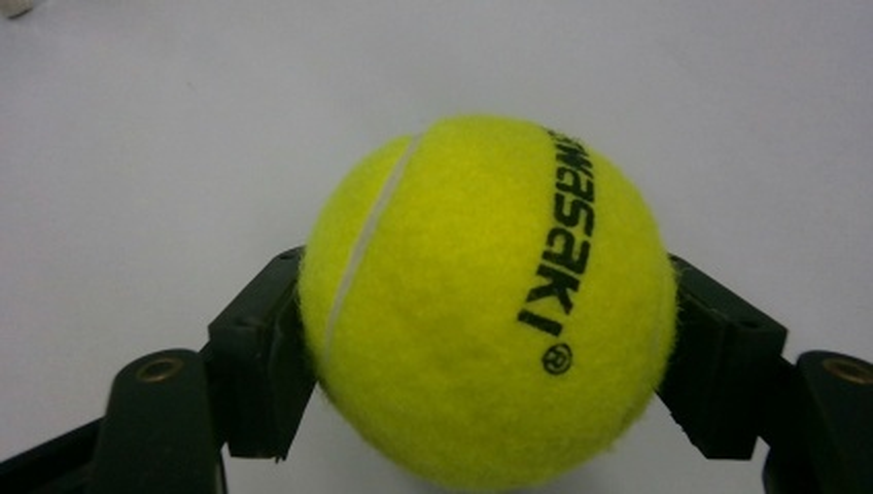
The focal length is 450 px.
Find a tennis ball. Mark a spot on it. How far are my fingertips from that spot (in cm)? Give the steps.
Where the fingertips would meet: at (470, 281), depth ≈ 11.2 cm
Tennis ball: at (486, 287), depth ≈ 5.9 cm
Ahead = object depth − fingertip depth = 5.9 − 11.2 = -5.3 cm
Right of the fingertips ≈ -0.2 cm
Down from the fingertips ≈ -0.3 cm
Total distance = √(ahead² + right² + down²) = √((-5.3)² + (-0.2)² + (-0.3)²) = 5.3 cm
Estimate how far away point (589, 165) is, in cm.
7.0
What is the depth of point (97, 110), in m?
0.17
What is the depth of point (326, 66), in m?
0.18
